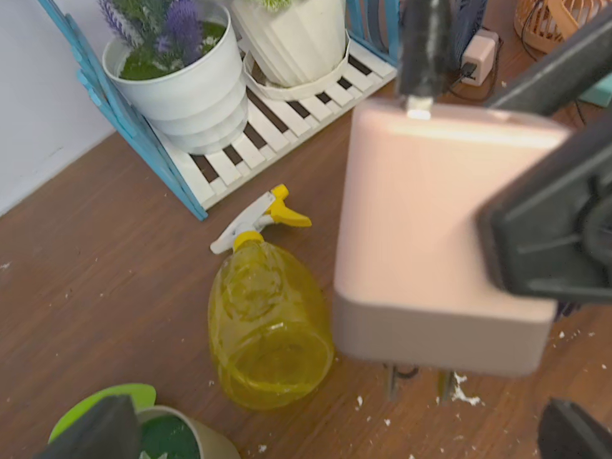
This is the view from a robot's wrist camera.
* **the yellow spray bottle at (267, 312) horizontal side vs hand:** left
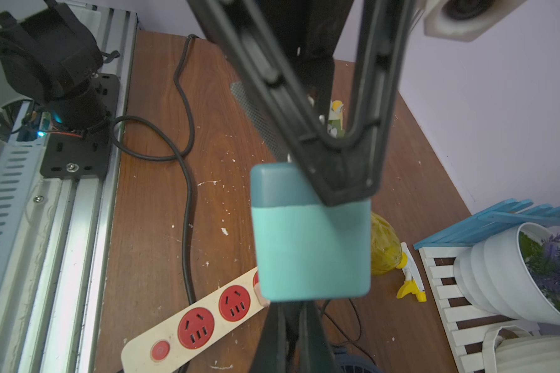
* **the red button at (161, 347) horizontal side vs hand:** left
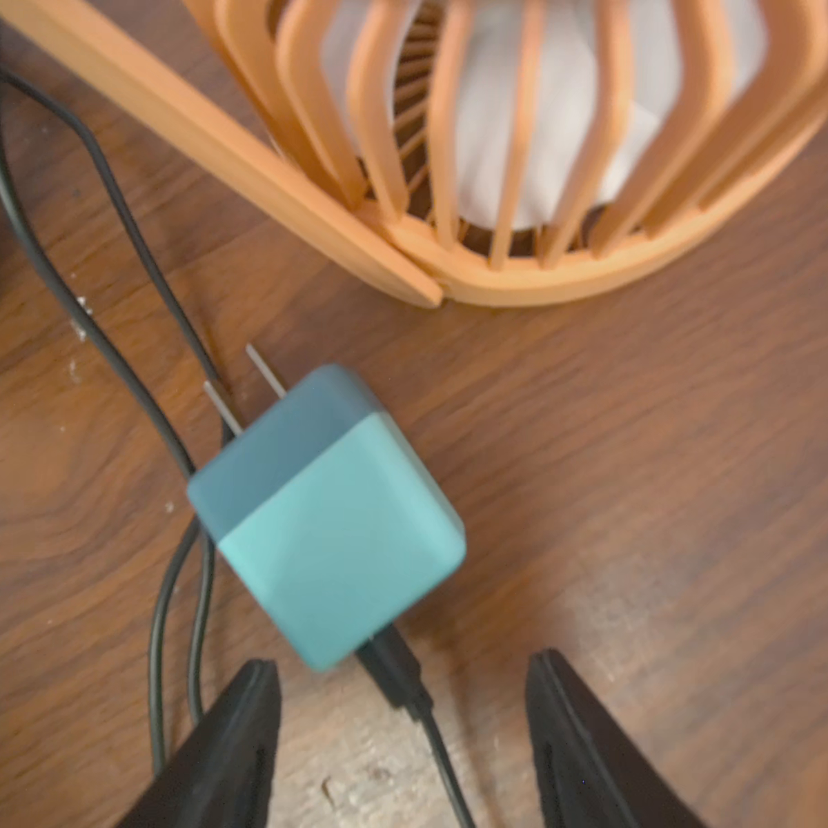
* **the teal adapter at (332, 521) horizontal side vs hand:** left
